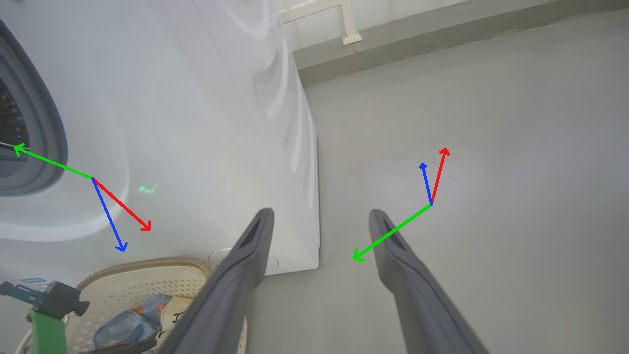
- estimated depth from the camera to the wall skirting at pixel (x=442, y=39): 83 centimeters
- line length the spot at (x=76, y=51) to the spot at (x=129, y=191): 14 centimeters
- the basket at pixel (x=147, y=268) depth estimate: 38 centimeters
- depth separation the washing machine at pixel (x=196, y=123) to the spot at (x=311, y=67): 70 centimeters
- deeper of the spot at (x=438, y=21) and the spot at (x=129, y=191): the spot at (x=438, y=21)
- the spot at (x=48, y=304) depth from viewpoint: 22 centimeters
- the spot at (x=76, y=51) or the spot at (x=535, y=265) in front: the spot at (x=76, y=51)
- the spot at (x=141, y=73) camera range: 17 centimeters
